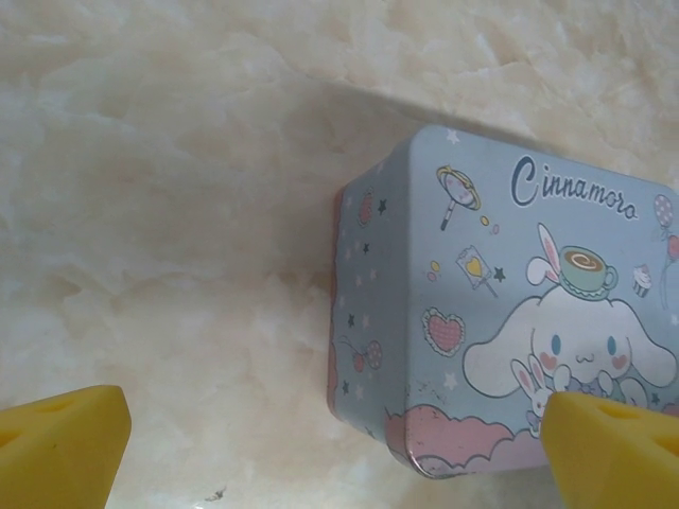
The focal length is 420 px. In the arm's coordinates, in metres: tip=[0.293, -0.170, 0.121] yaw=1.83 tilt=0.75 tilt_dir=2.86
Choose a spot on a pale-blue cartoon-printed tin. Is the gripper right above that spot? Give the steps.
Pale-blue cartoon-printed tin: pixel (505, 276)
Spot straight below the gripper: (233, 369)
Gap right in the picture ≈ 0.088 m
Gap up in the picture ≈ 0.040 m
Picture right, in the arm's axes = (cos(yaw), sin(yaw)) = (cos(1.83), sin(1.83)) = (-0.256, 0.967)
Picture up, in the arm's axes = (-sin(yaw), cos(yaw)) = (-0.967, -0.256)
Move = gap right × picture right + gap up × picture up = 0.088 × (-0.256, 0.967) + 0.040 × (-0.967, -0.256) = (-0.061, 0.075) m
Target = tip + move = (0.293, -0.170) + (-0.061, 0.075) = (0.232, -0.095) m
Length of the move = √((-0.061)² + 0.075²) = 0.097 m
Lined up (within 0.02 m)? 0.097 ≥ 0.02, so no
